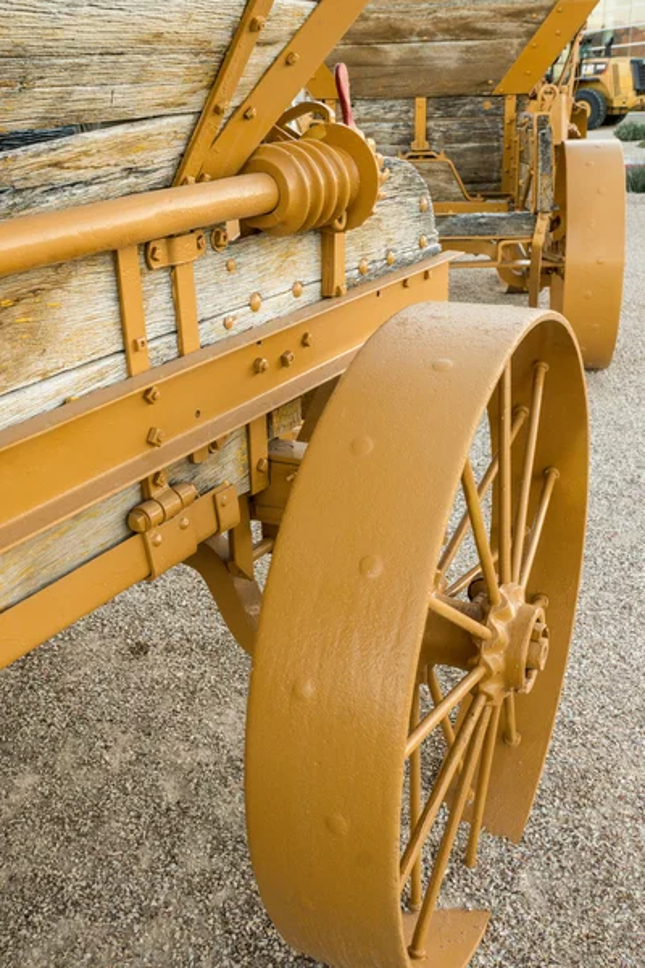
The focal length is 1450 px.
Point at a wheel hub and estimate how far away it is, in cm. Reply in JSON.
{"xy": [513, 644], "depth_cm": 246.4}
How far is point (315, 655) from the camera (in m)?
2.101
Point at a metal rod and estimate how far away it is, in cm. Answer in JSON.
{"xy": [449, 839], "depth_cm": 246.0}
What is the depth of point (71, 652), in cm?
364.4
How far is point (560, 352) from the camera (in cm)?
268.0
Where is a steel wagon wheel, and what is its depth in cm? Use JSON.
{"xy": [411, 628], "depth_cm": 205.1}
